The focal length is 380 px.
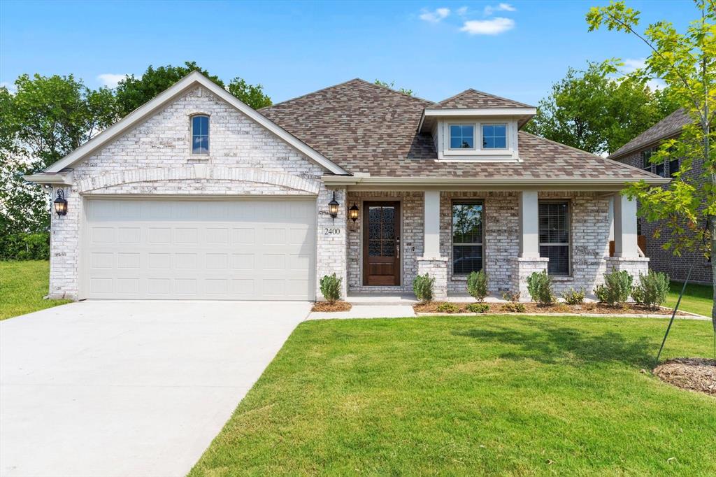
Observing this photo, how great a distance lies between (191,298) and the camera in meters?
9.81

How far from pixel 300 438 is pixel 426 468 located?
3.26ft

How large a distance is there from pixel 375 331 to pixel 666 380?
3.85 m

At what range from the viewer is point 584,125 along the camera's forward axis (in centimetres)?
3250

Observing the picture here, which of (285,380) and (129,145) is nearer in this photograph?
(285,380)

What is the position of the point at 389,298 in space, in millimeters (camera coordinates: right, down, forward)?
(816, 1552, 9875)

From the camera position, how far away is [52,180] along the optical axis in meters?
9.38

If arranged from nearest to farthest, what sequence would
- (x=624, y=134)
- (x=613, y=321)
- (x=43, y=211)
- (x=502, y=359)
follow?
1. (x=502, y=359)
2. (x=613, y=321)
3. (x=43, y=211)
4. (x=624, y=134)

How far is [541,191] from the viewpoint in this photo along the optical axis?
10.9 meters

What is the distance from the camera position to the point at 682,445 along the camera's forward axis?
9.52 ft

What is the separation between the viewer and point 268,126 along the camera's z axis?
951 centimetres

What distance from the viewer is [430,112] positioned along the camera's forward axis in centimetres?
1069

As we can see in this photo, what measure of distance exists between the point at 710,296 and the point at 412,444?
14.2 metres

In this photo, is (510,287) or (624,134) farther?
(624,134)

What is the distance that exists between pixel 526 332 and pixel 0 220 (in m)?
28.1

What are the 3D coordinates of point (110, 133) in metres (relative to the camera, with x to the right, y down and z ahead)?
(-6.09, -2.59, 9.48)

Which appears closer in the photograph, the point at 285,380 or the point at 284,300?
the point at 285,380

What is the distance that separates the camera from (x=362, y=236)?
36.6ft

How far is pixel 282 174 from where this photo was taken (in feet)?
31.7

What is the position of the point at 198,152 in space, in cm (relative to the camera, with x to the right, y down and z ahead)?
(-405, -220, 980)

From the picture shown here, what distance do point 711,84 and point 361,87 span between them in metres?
12.3

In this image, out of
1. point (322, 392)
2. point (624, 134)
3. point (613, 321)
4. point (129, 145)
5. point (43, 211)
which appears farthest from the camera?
point (624, 134)

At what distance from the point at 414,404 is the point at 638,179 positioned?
9.69 m
